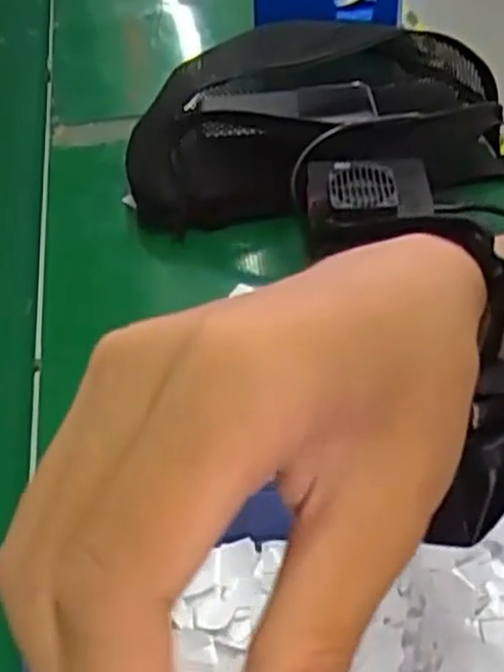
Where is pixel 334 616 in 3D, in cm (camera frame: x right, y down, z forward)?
(1.5, 5.0, 14.0)

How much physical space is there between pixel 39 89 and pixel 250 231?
27.2 centimetres

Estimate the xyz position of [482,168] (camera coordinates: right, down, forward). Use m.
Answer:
(0.167, -0.122, 0.556)

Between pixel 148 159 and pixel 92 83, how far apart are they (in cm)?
28.5

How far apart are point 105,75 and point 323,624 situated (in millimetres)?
702

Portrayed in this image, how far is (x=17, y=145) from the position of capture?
24.29 inches

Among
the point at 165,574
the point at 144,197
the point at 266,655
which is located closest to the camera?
the point at 165,574

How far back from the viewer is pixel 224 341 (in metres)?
0.130

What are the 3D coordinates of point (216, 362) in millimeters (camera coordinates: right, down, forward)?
(-6, 4, 128)

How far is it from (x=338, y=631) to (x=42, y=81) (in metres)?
0.661

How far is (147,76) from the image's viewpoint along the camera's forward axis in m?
0.753

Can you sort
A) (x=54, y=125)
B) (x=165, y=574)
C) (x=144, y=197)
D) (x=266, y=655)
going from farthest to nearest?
(x=54, y=125)
(x=144, y=197)
(x=266, y=655)
(x=165, y=574)

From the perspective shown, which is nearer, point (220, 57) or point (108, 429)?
point (108, 429)

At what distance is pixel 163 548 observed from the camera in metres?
0.116

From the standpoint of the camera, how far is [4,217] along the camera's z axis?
55.8cm

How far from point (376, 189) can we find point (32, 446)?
26.8 centimetres

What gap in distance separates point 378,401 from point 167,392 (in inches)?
1.75

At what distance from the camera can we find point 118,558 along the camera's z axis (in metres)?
0.115

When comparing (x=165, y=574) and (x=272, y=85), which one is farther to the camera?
(x=272, y=85)

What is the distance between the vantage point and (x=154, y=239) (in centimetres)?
54.2

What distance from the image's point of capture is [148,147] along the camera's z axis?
52.2cm

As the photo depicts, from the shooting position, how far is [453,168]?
0.543m

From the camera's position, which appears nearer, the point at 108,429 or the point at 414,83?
the point at 108,429
